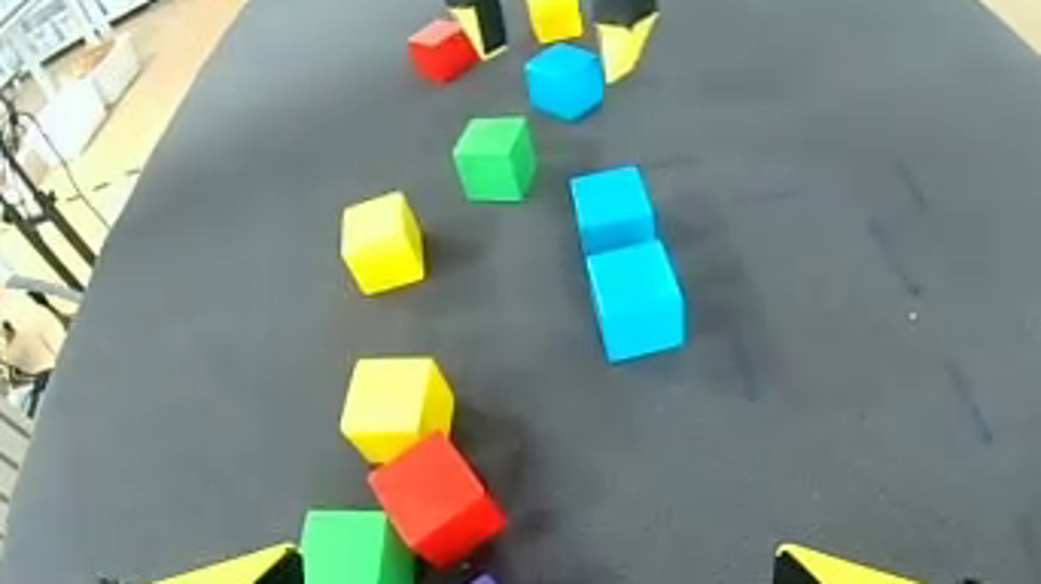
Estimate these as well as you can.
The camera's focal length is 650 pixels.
How wide does the hand have to open to take the green cube near x=491, y=153?
A: 2.1 cm B: 3.8 cm
B: 3.8 cm
Can you tell whether the yellow cube near x=382, y=247 is broader than 7 cm?
A: No B: Yes
A: No
which of the red cube near x=430, y=491 and the yellow cube near x=382, y=247 does the camera see from farther away
A: the red cube B: the yellow cube
B: the yellow cube
If you stretched a string from the green cube near x=491, y=153 straight to the yellow cube near x=382, y=247, how long would it be?
A: 1.0 cm B: 3.6 cm C: 1.9 cm D: 6.8 cm
D: 6.8 cm
